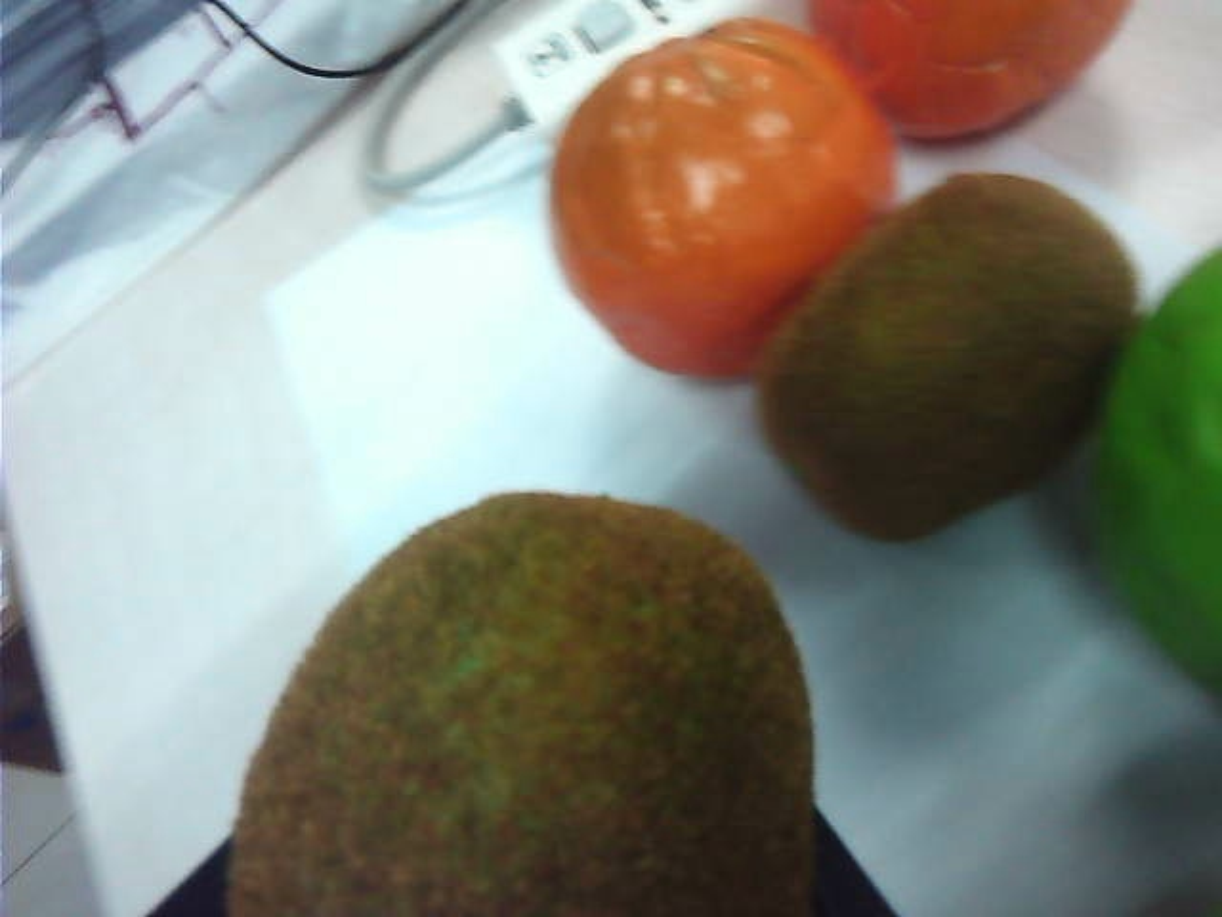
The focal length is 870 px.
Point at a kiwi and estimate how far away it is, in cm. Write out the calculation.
Location: (930, 381)
Edge pixels: (849, 252), (1058, 461)
Size in pixels = √((1058 − 849)² + (461 − 252)²) = 296 px
Real size ≈ 5.4 cm
Depth = focal length × real size ÷ size in pixels = 870 × 5.4 ÷ 296 = 15.9 cm
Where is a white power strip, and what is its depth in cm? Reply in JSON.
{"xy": [558, 56], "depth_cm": 26.8}
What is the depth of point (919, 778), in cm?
16.0
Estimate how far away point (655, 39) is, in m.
0.25
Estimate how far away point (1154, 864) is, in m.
0.14
